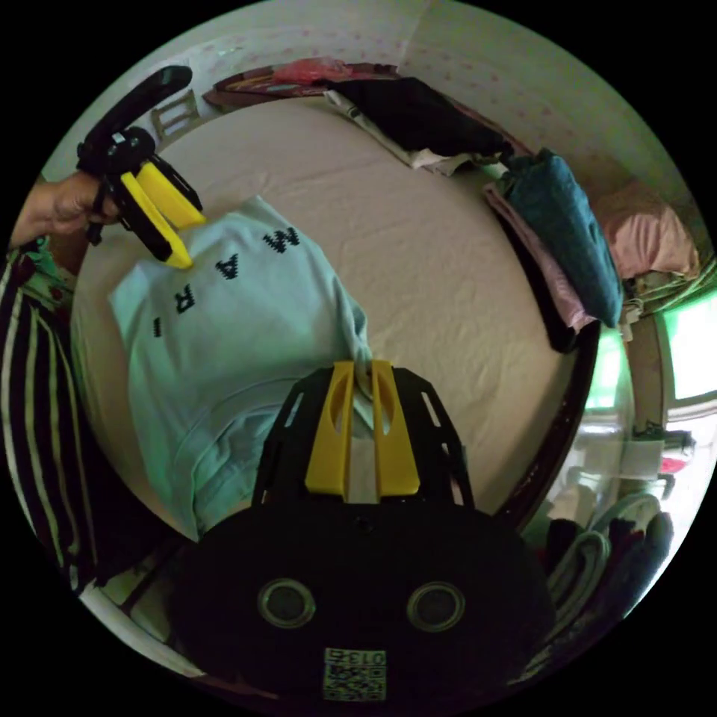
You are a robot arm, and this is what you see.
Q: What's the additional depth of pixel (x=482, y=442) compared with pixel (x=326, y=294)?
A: About 3.8 cm.
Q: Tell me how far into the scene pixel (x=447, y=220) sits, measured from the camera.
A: About 22.9 cm.
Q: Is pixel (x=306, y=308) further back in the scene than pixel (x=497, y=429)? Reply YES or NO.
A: NO.
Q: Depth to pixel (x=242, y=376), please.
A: About 14.2 cm.
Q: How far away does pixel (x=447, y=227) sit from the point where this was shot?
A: About 22.7 cm.
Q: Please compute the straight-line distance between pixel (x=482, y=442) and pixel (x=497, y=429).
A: About 2.7 cm.
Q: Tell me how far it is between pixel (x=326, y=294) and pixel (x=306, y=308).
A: About 1.8 cm.
